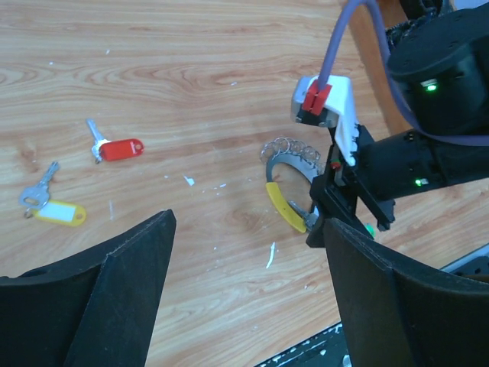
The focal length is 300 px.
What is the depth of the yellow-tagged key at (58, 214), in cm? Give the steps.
Real span ≈ 2.2 cm
Edge pixels: (57, 223), (61, 201)
Span in pixels = √((61 − 57)² + (223 − 201)²) = 22 px
Distance = focal length × real span ÷ span in pixels = 300 × 2.2 ÷ 22 = 30.0 cm
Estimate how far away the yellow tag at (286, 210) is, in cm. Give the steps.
Real span ≈ 8.1 cm
Edge pixels: (267, 182), (302, 232)
Span in pixels = √((302 − 267)² + (232 − 182)²) = 61 px
Distance = focal length × real span ÷ span in pixels = 300 × 8.1 ÷ 61 = 39.8 cm
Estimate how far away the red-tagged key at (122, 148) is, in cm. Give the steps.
Real span ≈ 4.7 cm
Edge pixels: (99, 152), (142, 146)
Span in pixels = √((142 − 99)² + (152 − 146)²) = 43 px
Distance = focal length × real span ÷ span in pixels = 300 × 4.7 ÷ 43 = 32.8 cm
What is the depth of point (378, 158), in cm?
25.9
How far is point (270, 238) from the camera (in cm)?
38.3
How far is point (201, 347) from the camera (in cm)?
32.0
